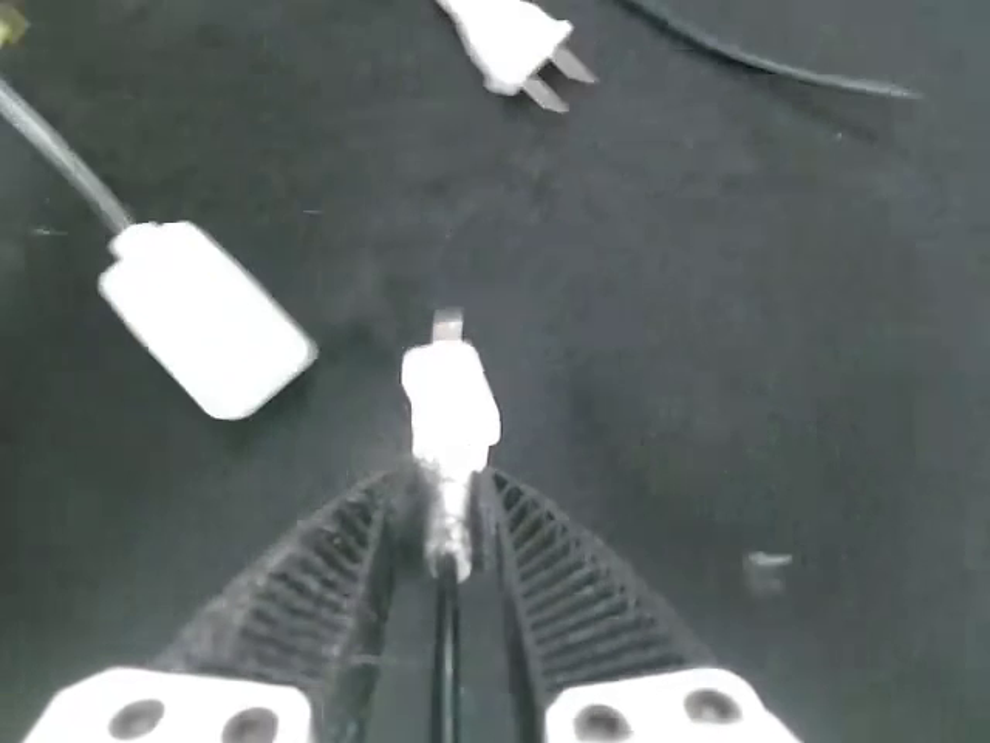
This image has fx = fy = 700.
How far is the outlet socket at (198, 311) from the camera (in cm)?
18.3
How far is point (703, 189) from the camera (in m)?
0.210
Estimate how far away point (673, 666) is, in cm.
8.2
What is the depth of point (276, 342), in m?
0.196
